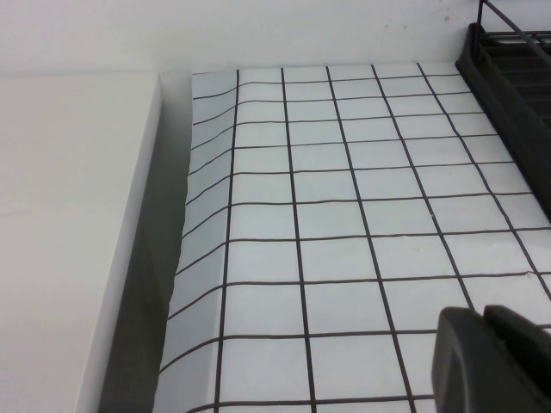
- Need depth of the white block at (70, 224) from the camera. [m] Number only.
= 0.410
- i need the depth for the gridded table at (344, 216)
[m] Number only.
= 0.413
- How far from the gridded table at (344, 216) is the spot at (460, 138), in m? Number only.
= 0.164
- Tell me the distance from the viewpoint to the spot at (23, 377). [m] Number only.
= 0.305
- Which is further off, the spot at (380, 351) or the spot at (331, 106)?
= spot at (331, 106)
- Which sits further from the lens, the spot at (453, 64) or the spot at (460, 138)?
= spot at (453, 64)
- What distance is there between the spot at (331, 106) and the white block at (70, 224), in m? Number only.
= 0.286
